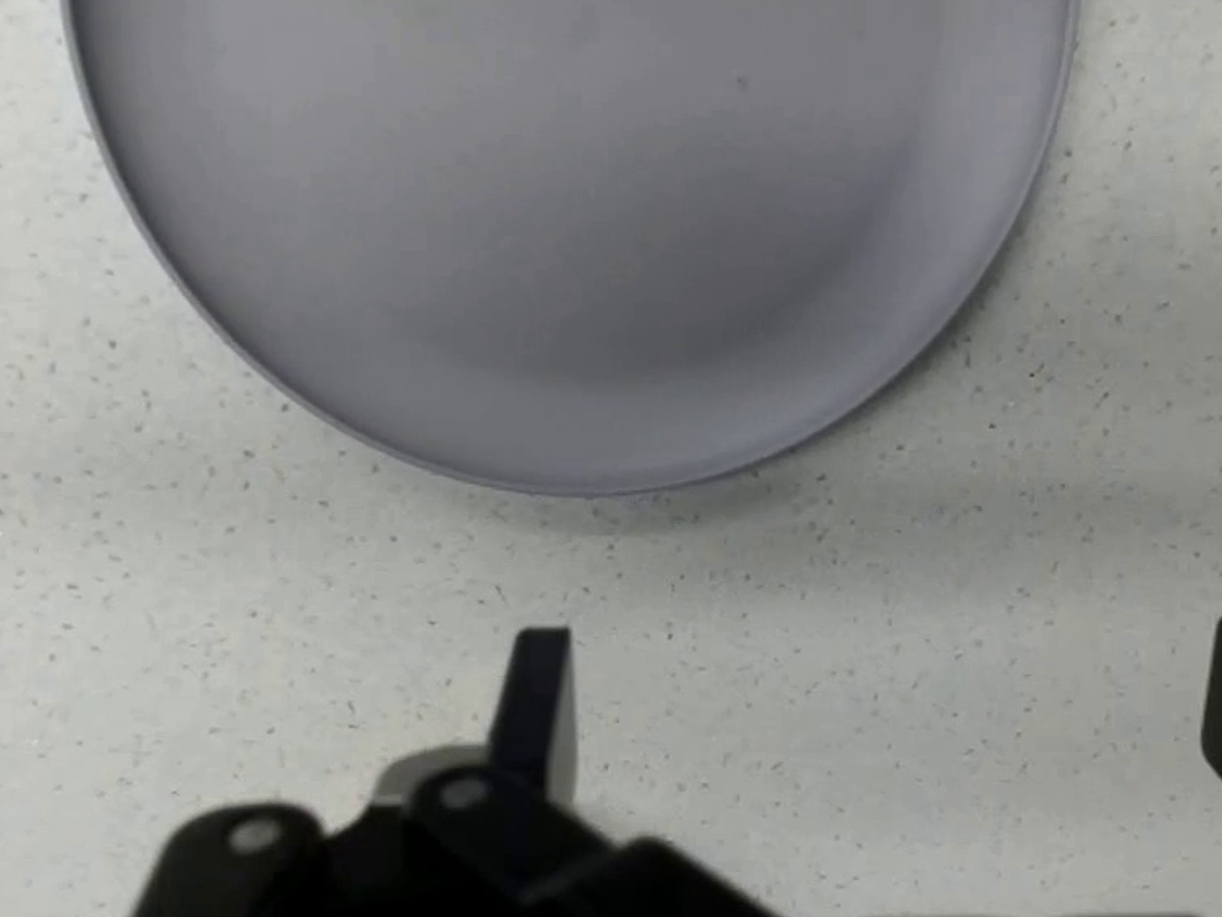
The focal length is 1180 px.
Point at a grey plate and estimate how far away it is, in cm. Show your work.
Location: (589, 211)
Endpoints: (141, 231), (1011, 231)
Size in pixels = 1011 - 141 = 870 px
True size: about 24.8 cm
Distance from the camera = focal length * true size / size in pixels = 1180 * 24.8 / 870 = 33.6 cm
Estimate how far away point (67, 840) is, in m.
0.430
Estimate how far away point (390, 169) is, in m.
0.332
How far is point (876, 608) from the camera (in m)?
0.427
